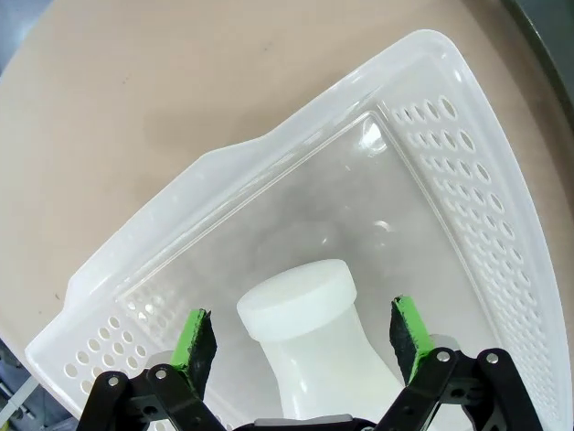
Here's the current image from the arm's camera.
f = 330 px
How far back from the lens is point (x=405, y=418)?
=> Maybe 6.8 centimeters.
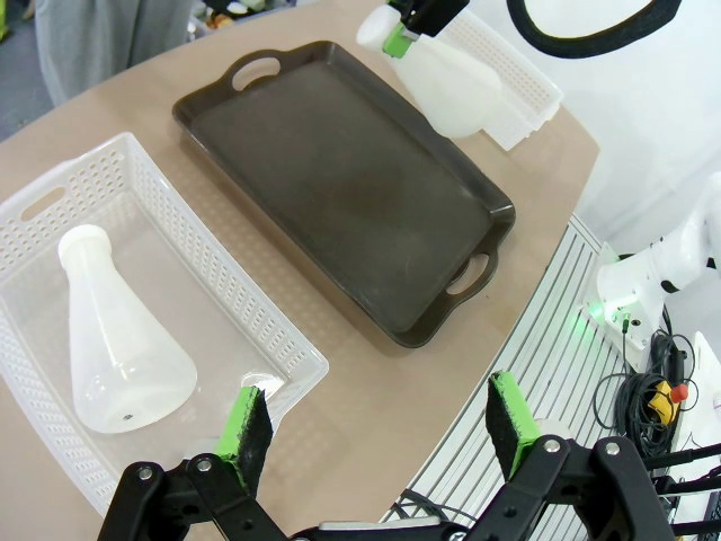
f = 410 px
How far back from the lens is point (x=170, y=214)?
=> Maybe 34.3 centimeters.
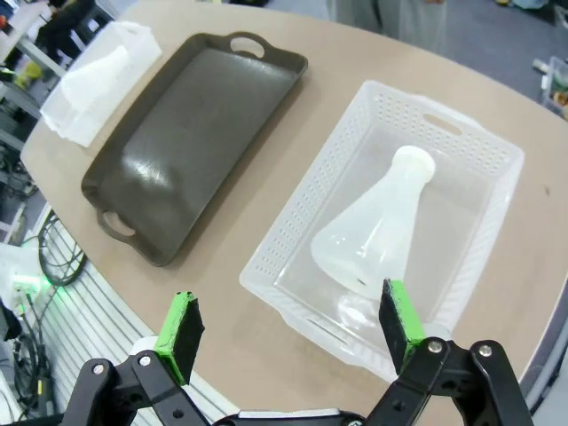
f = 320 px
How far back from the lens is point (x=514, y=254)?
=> Maybe 33.0 centimeters.
